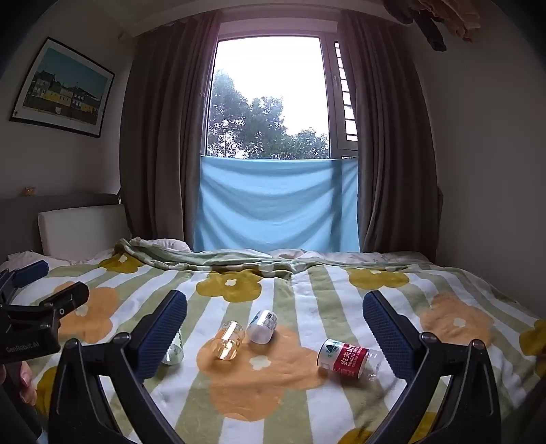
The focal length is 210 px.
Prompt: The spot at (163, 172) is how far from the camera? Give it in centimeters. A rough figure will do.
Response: 106 cm

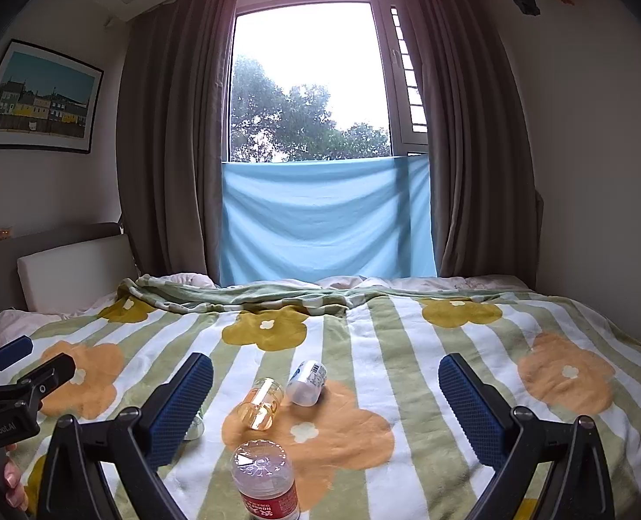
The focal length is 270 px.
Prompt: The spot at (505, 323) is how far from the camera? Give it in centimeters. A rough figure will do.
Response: 55 cm

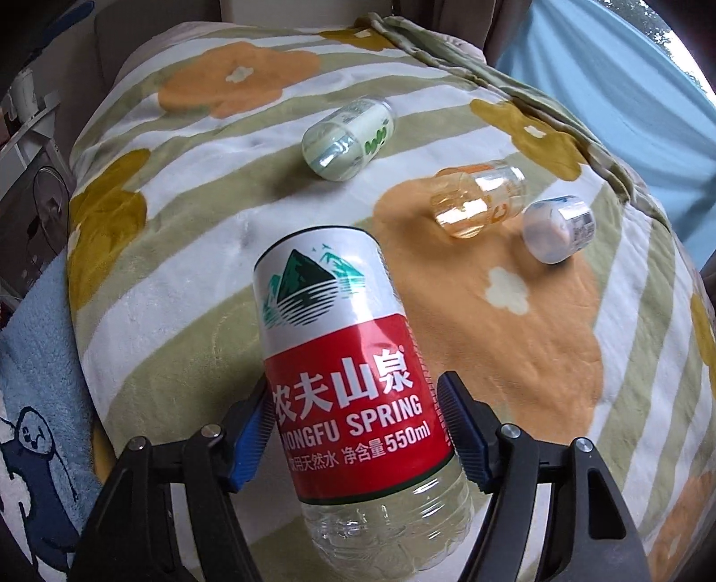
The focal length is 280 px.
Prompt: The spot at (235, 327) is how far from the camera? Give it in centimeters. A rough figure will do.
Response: 16 cm

